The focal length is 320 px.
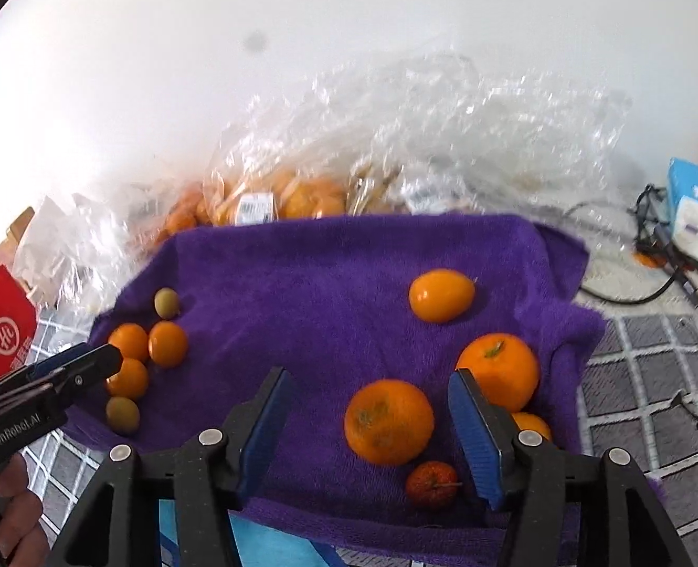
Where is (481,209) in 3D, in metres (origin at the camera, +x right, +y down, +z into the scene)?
(0.106, -0.061, 0.241)

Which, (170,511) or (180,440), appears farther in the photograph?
(180,440)

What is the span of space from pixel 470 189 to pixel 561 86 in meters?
0.13

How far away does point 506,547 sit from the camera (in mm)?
41

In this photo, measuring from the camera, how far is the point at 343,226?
24.7cm

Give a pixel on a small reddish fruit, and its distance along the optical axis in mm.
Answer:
(432, 483), 112 mm

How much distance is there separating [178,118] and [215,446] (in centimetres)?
46.8

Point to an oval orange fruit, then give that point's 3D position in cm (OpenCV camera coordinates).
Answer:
[441, 294], at (5.3, 0.6, 18.1)

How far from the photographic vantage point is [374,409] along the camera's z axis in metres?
0.13

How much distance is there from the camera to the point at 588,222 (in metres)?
0.23

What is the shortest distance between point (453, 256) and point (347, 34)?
270 mm

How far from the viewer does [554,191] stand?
25.5 cm

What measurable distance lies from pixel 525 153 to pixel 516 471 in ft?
0.93

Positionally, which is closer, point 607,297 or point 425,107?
point 607,297

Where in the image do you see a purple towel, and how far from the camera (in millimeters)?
[343, 276], 244 millimeters

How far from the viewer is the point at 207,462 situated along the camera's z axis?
6.4 centimetres

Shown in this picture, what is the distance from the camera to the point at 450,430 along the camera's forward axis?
14.1 centimetres

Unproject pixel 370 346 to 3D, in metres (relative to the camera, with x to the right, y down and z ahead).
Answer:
(0.013, 0.038, 0.193)

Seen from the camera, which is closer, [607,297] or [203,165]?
[607,297]

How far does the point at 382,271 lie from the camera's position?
237mm
